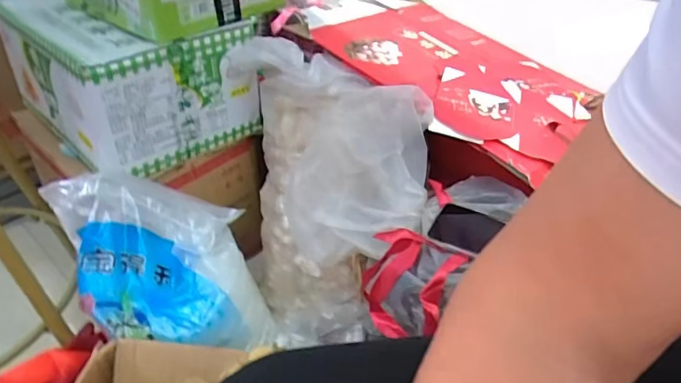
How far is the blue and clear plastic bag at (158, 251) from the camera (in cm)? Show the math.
Opposite edges: (41, 189), (271, 341)
True span ≈ 41.7 cm
Span in pixels = √((271 − 41)² + (341 − 189)²) = 276 px
Focal length ≈ 510 px
Depth = focal length × true span ÷ span in pixels = 510 × 41.7 ÷ 276 = 77.1 cm
